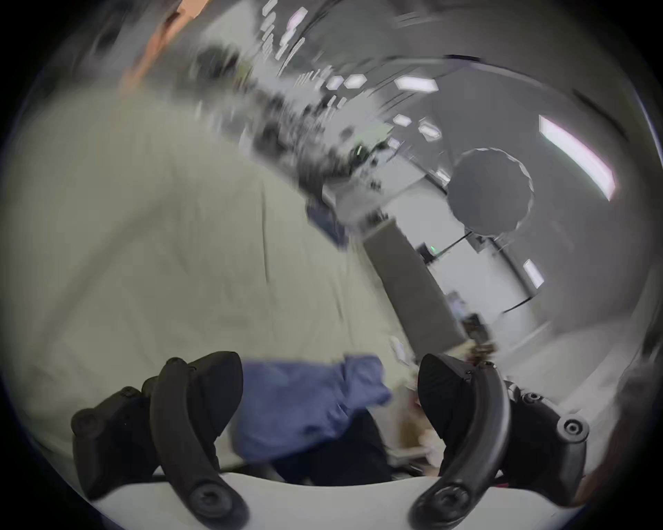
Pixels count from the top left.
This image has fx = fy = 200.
real distance pixel column 195, row 207 to pixel column 251, row 194: 27 centimeters
distance camera to pixel column 195, row 207: 33 centimeters
spatial distance pixel column 242, row 288 to pixel column 310, row 244: 46 centimeters
nearest pick (pixel column 380, row 270, pixel column 401, row 167): Pixel column 380, row 270
